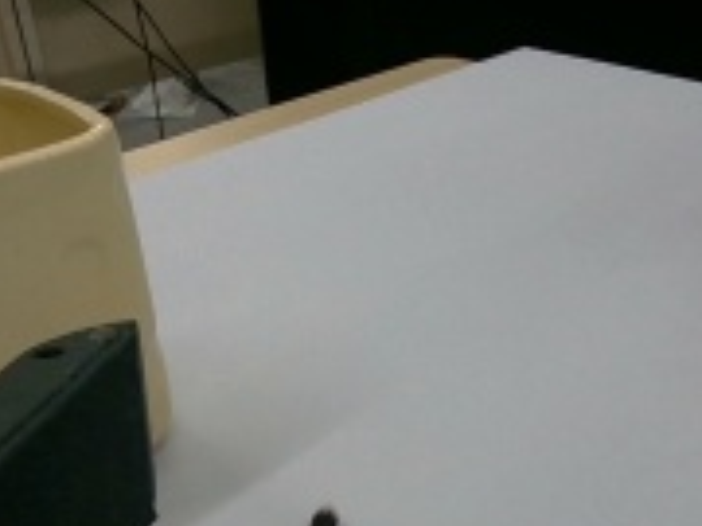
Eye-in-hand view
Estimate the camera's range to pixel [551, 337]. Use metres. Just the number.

0.331

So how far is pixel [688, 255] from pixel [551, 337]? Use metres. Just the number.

0.099

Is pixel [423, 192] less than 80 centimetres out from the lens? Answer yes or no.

Yes.

